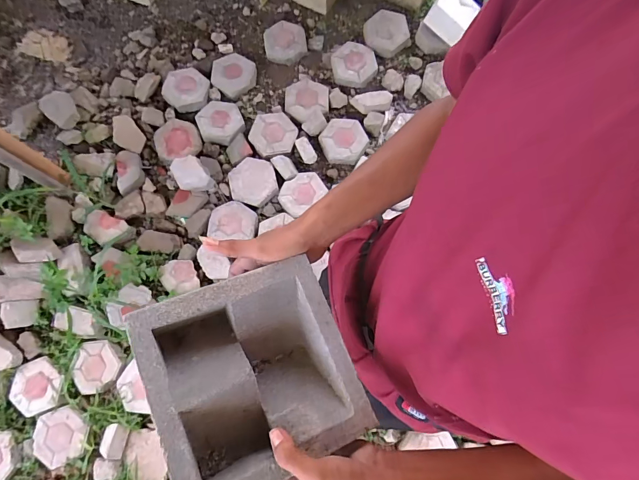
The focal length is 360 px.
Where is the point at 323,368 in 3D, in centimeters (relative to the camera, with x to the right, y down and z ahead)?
(0.5, 14.5, 40.8)

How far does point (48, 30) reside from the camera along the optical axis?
168.7 cm

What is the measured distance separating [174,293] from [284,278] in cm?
119.8

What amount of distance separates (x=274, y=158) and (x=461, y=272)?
143.3cm

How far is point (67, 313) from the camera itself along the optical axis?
55.73 inches

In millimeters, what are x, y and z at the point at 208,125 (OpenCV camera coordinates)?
(-503, -516, 1645)

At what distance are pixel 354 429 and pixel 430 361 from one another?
4.53 inches

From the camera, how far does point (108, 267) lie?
1.397 meters

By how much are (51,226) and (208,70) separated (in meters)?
0.970

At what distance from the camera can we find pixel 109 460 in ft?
4.356

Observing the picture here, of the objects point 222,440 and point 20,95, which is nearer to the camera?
point 222,440

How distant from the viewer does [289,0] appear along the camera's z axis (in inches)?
74.17

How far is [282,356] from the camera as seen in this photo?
434 millimetres

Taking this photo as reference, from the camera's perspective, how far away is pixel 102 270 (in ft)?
4.540

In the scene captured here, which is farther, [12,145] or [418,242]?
[12,145]

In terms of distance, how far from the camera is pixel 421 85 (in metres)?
1.768

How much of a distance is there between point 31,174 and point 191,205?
0.583 metres

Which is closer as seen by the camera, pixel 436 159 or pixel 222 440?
pixel 436 159

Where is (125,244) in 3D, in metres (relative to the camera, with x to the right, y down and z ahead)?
(-0.816, 0.021, 1.518)

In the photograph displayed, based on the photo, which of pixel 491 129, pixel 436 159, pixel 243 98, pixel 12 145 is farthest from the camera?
pixel 243 98

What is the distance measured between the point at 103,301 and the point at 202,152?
2.450 feet

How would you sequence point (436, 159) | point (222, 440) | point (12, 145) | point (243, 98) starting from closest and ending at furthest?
point (436, 159)
point (222, 440)
point (12, 145)
point (243, 98)

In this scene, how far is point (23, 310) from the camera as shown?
141.1 cm
